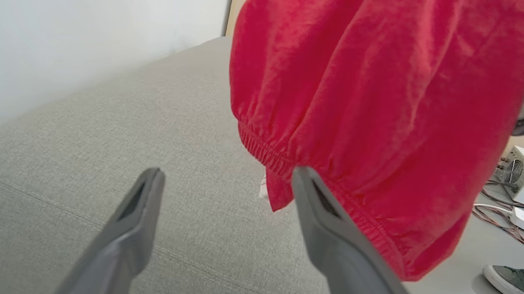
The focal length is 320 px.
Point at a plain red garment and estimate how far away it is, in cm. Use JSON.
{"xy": [385, 32], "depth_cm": 14.5}
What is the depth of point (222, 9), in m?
1.485
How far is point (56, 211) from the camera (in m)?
0.354
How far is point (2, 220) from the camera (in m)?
0.361
